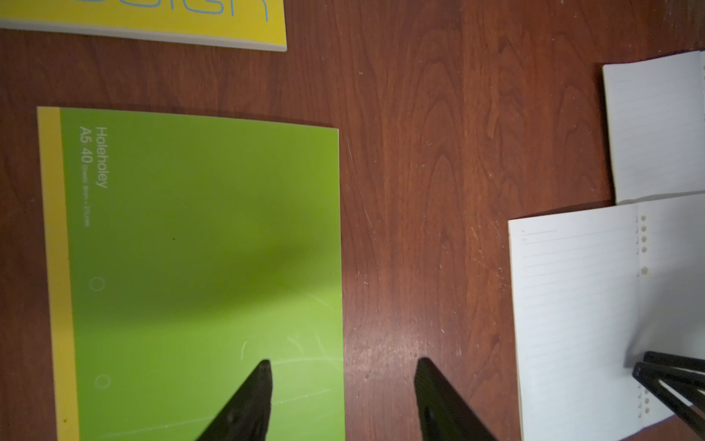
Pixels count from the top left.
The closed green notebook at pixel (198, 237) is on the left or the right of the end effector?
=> Left.
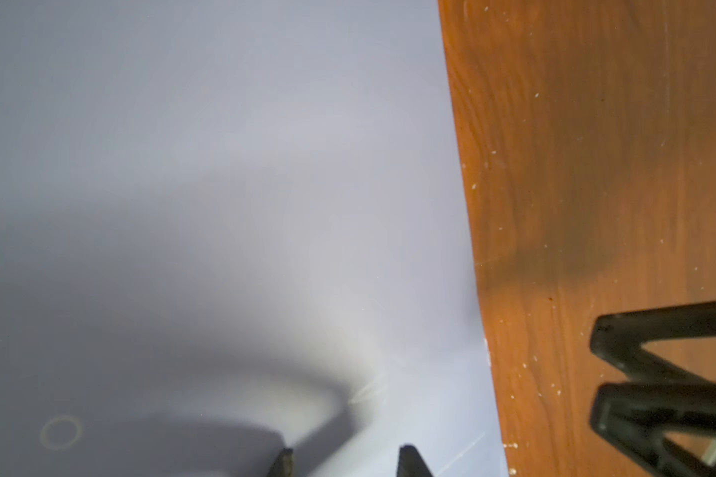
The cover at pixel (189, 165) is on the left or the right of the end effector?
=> Left.
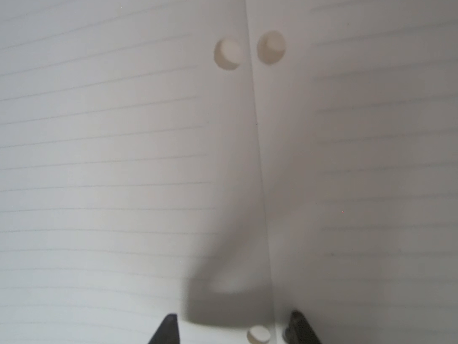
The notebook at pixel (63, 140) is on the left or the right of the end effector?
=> Left.
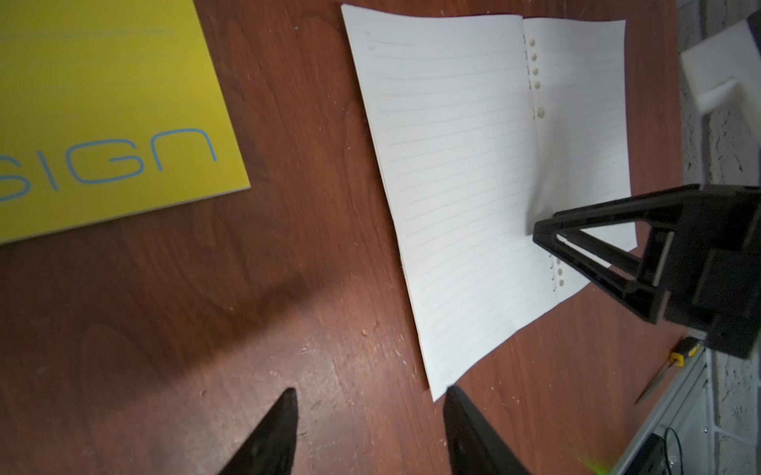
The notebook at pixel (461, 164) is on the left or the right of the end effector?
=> Right.
